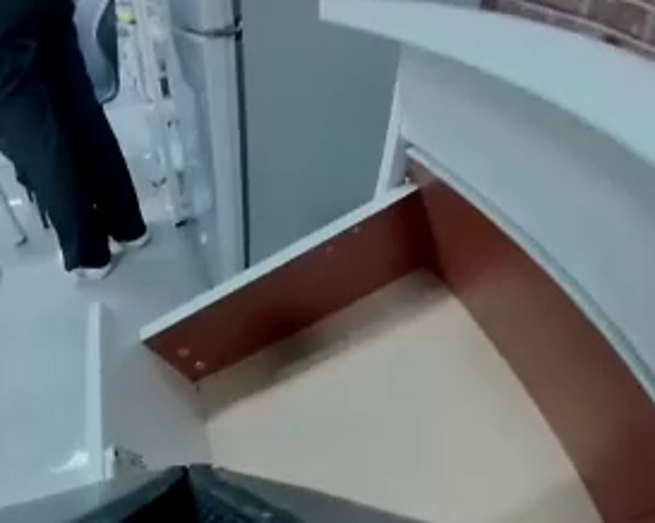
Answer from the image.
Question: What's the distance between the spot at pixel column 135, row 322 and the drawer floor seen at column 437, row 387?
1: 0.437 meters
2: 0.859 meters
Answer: 2

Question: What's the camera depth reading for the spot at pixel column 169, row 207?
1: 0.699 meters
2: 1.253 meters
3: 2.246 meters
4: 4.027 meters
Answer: 2

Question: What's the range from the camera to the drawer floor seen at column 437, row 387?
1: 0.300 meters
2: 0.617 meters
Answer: 1

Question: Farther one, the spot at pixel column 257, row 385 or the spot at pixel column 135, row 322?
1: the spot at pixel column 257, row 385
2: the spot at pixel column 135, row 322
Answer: 2

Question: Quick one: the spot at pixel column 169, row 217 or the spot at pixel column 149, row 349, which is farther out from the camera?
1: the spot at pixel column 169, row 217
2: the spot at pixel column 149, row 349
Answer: 1

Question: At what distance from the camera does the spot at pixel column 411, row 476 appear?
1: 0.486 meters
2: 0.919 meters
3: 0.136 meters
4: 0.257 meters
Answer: 4

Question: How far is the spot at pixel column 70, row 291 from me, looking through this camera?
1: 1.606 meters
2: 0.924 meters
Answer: 2

